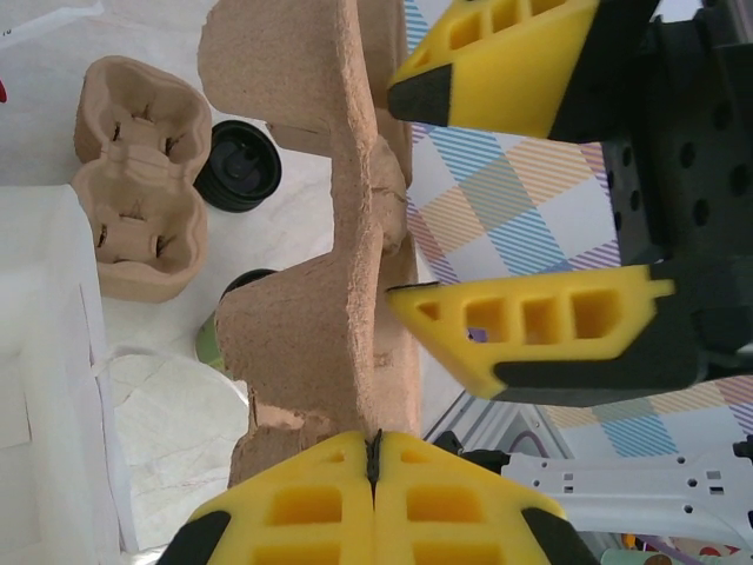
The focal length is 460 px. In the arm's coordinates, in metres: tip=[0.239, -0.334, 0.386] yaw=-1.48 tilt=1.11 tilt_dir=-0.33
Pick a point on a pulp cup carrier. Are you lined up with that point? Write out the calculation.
Pulp cup carrier: at (318, 341)
Going straight down, the gripper lands at: (65, 516)
Gap right in the image ≈ -0.015 m (measured parallel to the ground, though from here the point appears right of the landing spot)
Gap up in the image ≈ 0.021 m
Image right, in the arm's axes = (cos(yaw), sin(yaw)) = (cos(-1.48), sin(-1.48)) = (0.091, -0.996)
Image up, in the arm's axes = (-sin(yaw), cos(yaw)) = (0.996, 0.091)
Move = gap right × image right + gap up × image up = -0.015 × (0.091, -0.996) + 0.021 × (0.996, 0.091) = (0.020, 0.017) m
Target = tip + move = (0.239, -0.334) + (0.020, 0.017) = (0.259, -0.317) m
Distance to move = √(0.020² + 0.017²) = 0.026 m
Lined up (within 0.02 m)? 0.026 ≥ 0.02, so no
